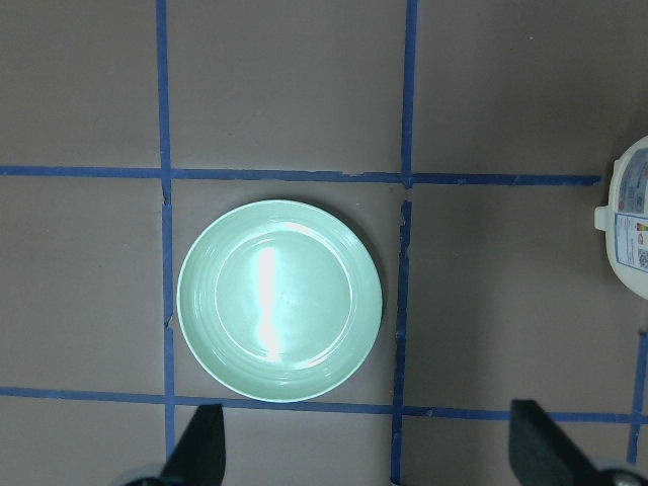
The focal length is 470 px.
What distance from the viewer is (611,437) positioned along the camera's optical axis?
48.8 cm

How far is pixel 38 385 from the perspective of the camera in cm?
51.5

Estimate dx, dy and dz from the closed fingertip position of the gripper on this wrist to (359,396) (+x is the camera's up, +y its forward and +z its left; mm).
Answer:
(-105, 336, -22)

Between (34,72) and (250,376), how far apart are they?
1.247 ft

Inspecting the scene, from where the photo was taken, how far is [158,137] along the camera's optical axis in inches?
18.64

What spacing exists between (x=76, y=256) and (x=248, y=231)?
18.8 centimetres

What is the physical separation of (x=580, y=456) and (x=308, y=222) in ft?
1.214

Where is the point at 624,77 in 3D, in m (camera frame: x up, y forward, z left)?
(0.156, 0.442, -0.281)

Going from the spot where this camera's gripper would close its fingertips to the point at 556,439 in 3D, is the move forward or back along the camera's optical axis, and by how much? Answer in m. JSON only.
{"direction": "back", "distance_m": 0.039}

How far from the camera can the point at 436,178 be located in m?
0.464

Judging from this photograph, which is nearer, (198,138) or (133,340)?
(198,138)

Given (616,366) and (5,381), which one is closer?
(616,366)

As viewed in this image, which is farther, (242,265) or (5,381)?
(5,381)

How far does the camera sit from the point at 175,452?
0.120m

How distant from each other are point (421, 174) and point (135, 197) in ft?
0.961

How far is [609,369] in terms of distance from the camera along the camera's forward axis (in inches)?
18.86

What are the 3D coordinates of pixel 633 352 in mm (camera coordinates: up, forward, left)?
(-113, 475, -311)

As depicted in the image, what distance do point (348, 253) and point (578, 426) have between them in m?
0.303

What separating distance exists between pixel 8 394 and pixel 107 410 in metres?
0.115

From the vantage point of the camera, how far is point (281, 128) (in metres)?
0.466

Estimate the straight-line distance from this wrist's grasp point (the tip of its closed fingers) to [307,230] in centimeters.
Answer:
32.0

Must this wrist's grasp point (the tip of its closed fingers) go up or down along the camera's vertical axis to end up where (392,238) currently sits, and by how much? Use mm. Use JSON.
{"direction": "up", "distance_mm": 62}

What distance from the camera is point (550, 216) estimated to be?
1.518 feet

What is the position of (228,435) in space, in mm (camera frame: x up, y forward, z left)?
(-211, 510, 109)

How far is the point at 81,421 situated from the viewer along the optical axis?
518 millimetres
